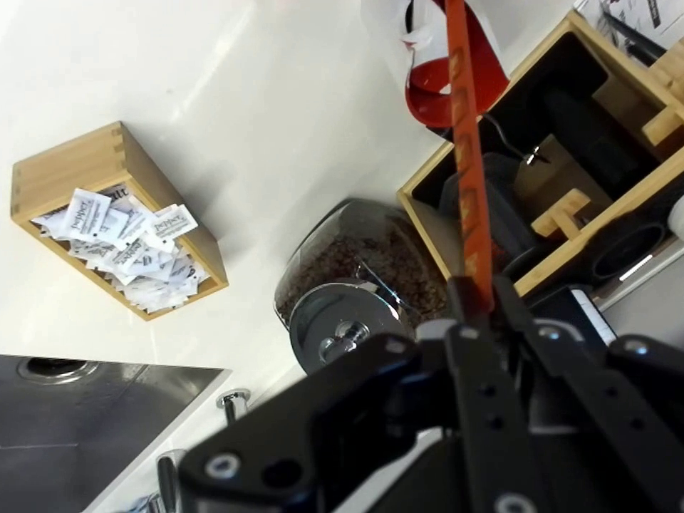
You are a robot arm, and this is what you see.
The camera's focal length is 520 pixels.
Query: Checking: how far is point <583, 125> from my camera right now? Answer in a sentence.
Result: Point <583, 125> sits 48.6 centimetres from the camera.
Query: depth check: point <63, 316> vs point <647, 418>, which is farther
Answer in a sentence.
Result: Between point <63, 316> and point <647, 418>, the more distant from the lens is point <63, 316>.
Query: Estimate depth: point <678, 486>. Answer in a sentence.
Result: From the look of it, point <678, 486> is 6.9 centimetres from the camera.
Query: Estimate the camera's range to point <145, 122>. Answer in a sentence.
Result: The distance from the camera to point <145, 122> is 43.7 centimetres.
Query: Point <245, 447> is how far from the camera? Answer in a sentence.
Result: Point <245, 447> is at a depth of 9.0 centimetres.
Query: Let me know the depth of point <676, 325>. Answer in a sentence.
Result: Point <676, 325> lies at roughly 48.6 centimetres from the camera.
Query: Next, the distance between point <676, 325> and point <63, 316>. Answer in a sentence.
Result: A string stretched from point <676, 325> to point <63, 316> would measure 62.9 centimetres.
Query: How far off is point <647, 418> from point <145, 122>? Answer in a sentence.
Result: The Euclidean distance from point <145, 122> to point <647, 418> measures 43.1 centimetres.
